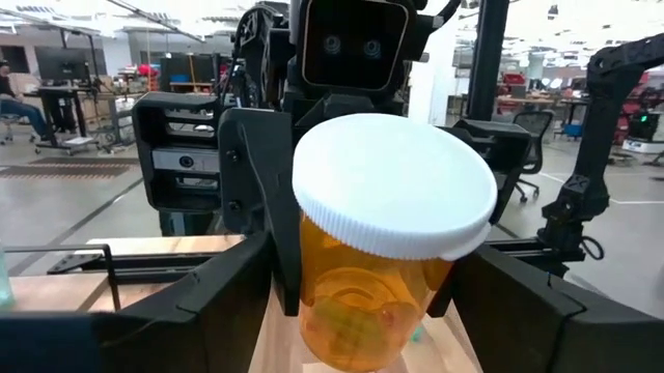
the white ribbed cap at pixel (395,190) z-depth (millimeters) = 68
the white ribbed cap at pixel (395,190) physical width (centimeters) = 4
